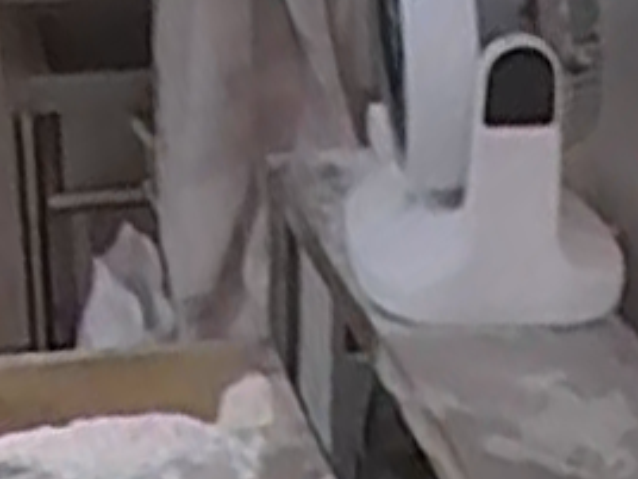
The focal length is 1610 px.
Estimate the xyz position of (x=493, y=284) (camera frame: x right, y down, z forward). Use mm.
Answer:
(117, 31, 1107)

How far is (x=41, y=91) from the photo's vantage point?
8.502ft

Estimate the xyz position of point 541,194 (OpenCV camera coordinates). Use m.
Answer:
(0.145, -0.030, 1.078)

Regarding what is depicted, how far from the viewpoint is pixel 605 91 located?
3.671 ft

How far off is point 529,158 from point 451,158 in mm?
62

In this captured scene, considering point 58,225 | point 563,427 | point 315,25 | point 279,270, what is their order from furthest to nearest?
point 58,225 → point 315,25 → point 279,270 → point 563,427

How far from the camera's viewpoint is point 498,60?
1057 millimetres

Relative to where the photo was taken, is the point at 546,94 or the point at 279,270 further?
the point at 279,270

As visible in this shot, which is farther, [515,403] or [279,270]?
[279,270]

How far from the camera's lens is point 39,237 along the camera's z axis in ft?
9.077

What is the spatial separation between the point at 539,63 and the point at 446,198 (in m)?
0.134

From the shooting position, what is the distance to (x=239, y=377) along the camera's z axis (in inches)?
52.38

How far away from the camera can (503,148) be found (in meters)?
1.083

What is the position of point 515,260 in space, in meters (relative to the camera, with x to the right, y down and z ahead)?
(0.130, 0.014, 1.098)

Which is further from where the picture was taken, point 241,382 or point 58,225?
point 58,225

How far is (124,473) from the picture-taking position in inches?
42.94

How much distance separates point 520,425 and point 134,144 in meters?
1.898

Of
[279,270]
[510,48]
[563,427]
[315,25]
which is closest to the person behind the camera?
[563,427]

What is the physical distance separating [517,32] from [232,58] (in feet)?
2.717

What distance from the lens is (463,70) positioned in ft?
3.556

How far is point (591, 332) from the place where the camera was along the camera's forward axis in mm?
1120

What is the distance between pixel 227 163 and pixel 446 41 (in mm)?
652

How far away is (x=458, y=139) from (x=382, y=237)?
6.24 inches
